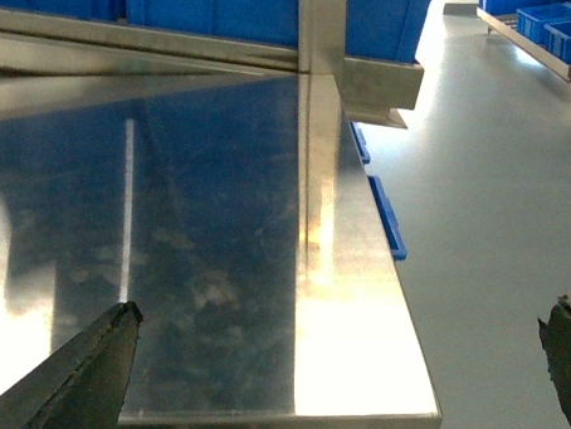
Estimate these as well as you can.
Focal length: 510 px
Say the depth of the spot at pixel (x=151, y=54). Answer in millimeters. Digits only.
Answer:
741
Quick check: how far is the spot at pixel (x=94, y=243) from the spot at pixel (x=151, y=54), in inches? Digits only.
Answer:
17.7
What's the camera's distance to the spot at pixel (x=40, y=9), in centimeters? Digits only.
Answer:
79.5
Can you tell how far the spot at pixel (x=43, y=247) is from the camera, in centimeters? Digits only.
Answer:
37.2
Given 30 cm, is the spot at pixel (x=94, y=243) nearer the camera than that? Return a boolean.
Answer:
False
